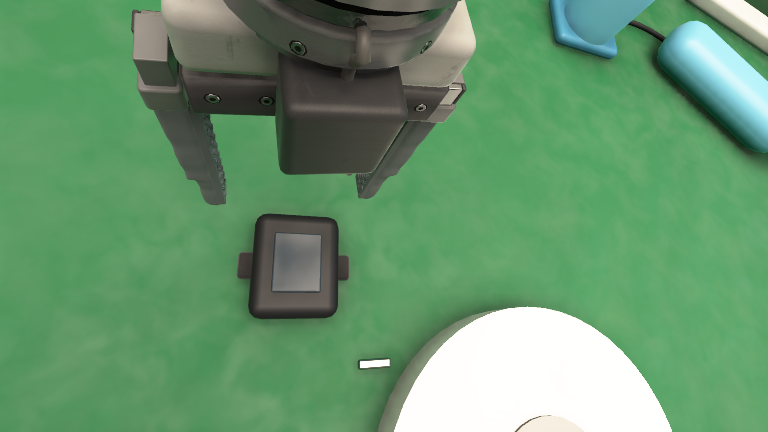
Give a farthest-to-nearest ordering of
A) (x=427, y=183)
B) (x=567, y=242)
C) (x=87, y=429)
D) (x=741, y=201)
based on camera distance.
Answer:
(x=741, y=201), (x=567, y=242), (x=427, y=183), (x=87, y=429)

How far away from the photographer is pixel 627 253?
42.9 cm

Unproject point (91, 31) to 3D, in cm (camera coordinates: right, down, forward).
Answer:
(-26.1, -16.5, 32.2)

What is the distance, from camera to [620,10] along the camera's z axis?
0.461 metres

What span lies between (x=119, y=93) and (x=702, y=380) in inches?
25.88

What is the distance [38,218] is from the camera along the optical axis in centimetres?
26.6

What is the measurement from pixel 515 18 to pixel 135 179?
1.661 ft

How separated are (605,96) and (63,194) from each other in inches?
24.62

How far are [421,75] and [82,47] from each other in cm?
35.9

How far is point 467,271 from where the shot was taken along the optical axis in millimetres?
358

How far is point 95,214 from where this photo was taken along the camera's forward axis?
10.95 inches

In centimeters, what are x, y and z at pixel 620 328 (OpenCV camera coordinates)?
(25.6, 12.2, 39.1)

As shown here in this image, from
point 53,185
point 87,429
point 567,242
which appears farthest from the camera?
point 567,242

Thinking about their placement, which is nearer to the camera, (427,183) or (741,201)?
(427,183)

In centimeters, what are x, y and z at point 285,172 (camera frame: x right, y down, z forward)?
(-3.1, -1.3, 11.2)

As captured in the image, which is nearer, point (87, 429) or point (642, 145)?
point (87, 429)

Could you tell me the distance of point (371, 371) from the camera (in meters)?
0.302

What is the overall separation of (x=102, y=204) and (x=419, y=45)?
0.302 meters

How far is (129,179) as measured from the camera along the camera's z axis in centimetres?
29.3

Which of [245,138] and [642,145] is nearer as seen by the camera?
[245,138]

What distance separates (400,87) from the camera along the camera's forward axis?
9.5 cm

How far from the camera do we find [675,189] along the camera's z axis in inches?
19.39

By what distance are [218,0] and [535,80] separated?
1.577 feet
